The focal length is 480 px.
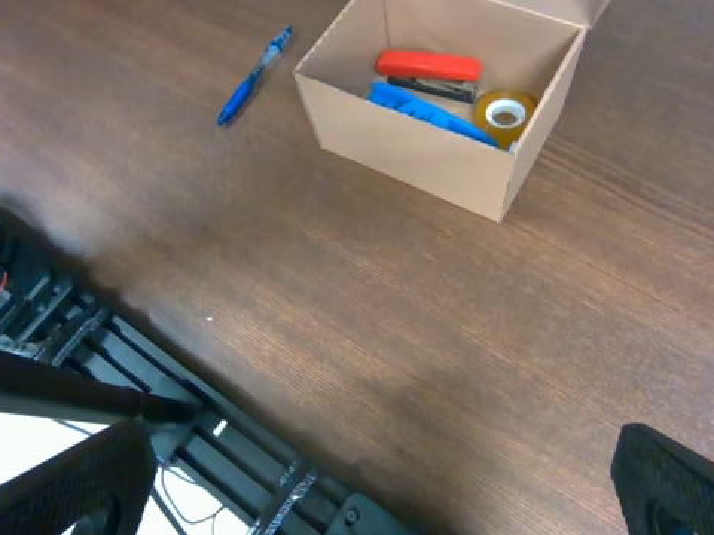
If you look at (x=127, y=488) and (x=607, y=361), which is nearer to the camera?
(x=127, y=488)

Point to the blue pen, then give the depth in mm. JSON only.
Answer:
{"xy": [255, 75], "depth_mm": 528}

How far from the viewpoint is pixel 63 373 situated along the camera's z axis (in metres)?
0.275

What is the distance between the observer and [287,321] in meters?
0.419

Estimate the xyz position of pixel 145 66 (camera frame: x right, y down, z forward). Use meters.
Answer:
(-0.245, -0.234, 0.571)

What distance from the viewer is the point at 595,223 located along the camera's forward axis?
0.404 metres

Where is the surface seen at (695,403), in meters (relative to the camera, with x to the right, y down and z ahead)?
(0.249, 0.100, 0.338)

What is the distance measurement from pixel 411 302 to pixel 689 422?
0.224 meters

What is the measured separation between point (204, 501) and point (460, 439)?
0.199 meters

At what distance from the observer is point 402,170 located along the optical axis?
0.432m

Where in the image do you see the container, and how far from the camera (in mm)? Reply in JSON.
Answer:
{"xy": [405, 149], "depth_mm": 397}

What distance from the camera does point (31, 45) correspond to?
0.618 m

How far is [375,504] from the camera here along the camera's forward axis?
331mm

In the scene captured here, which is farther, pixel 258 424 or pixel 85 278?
pixel 85 278

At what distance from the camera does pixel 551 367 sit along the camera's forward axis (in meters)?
0.366

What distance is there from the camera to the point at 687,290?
36.9cm

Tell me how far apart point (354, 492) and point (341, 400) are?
7.2 centimetres

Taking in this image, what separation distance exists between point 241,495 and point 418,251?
236 millimetres
